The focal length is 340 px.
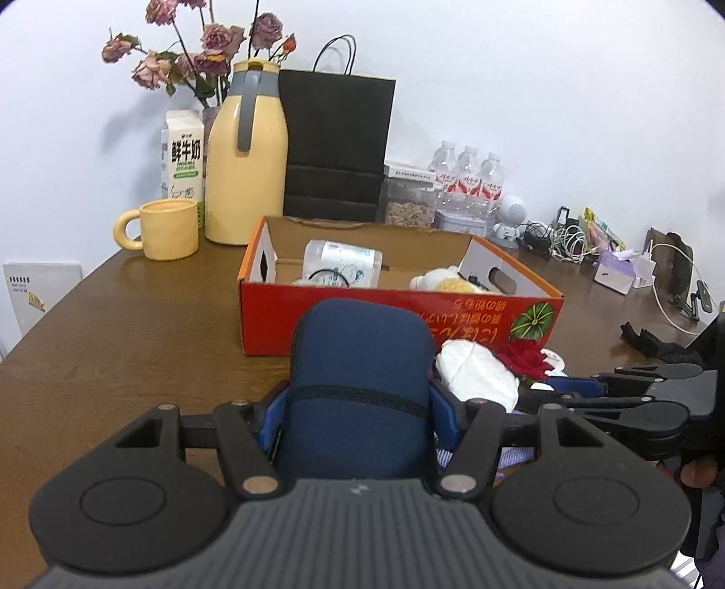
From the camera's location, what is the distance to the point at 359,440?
0.354 feet

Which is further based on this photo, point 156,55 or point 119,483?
point 156,55

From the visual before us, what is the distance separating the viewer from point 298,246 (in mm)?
470

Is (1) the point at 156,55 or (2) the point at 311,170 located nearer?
(1) the point at 156,55

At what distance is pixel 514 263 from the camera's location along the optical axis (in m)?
0.411

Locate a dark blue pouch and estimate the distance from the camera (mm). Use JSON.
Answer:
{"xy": [360, 381], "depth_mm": 121}

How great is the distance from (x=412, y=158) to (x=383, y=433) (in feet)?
2.466

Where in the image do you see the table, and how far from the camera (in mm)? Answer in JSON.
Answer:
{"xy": [113, 345], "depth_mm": 259}

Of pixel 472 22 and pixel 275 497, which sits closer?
pixel 275 497

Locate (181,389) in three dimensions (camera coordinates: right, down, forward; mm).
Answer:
(-140, 68, 231)

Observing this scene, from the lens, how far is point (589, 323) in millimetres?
448

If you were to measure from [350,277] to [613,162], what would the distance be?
1014 millimetres

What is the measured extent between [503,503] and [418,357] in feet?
0.275

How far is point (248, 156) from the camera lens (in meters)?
0.464

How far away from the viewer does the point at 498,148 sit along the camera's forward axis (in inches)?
29.58

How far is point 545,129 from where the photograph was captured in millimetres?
731

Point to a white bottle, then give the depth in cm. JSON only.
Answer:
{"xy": [342, 263], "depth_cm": 35.5}

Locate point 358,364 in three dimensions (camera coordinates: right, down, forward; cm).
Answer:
(-0.1, 2.3, 12.4)

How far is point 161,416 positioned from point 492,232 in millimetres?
872

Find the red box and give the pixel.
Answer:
(370, 296)

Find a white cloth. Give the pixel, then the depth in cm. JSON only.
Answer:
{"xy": [480, 378], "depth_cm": 24.3}

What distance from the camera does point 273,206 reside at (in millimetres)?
534
